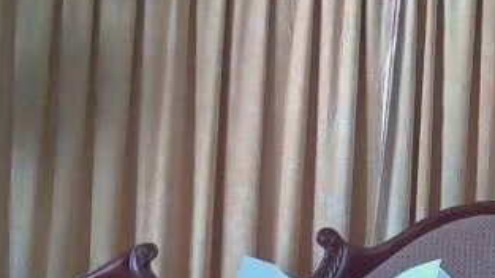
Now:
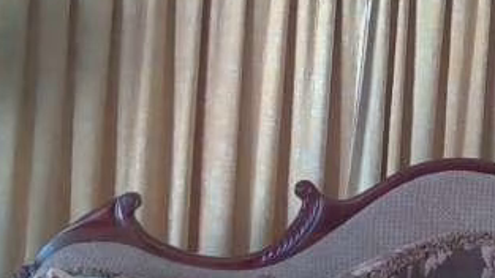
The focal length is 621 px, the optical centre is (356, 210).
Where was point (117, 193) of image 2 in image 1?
[136, 242]
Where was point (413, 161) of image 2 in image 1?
[444, 204]
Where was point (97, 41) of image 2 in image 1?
[117, 87]
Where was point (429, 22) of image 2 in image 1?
[457, 57]
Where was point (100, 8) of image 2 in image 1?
[120, 53]
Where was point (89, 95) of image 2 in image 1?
[109, 141]
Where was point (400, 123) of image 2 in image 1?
[429, 163]
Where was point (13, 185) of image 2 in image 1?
[33, 234]
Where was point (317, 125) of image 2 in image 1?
[341, 167]
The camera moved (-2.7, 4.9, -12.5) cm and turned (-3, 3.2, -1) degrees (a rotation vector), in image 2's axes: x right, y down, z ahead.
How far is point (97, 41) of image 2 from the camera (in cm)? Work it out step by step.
Match in image 1: (117, 87)
Lens distortion: small
With the camera's turn undone = (117, 87) rotated by (3, -3.2, 1) degrees = (76, 45)
Parallax in x = 76 - 97 = -21 px
Pixels from centre = 76 - 356 = -280 px
Depth = (focal length * move right - pixels from centre * move ahead) / parallax = (621 * (-2.7) - (-280) * (-12.5)) / (-21) = (-1676.7 - 3500) / (-21) = -5176.7 / (-21) = 246.5 cm
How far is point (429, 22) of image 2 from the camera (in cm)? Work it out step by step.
Match in image 1: (457, 57)
Lens distortion: small
With the camera's turn undone = (457, 57) rotated by (3, -3.2, 1) degrees = (426, 25)
Parallax in x = 426 - 429 = -3 px, too small to triangulate
Estimated depth ≈ 248.1 cm
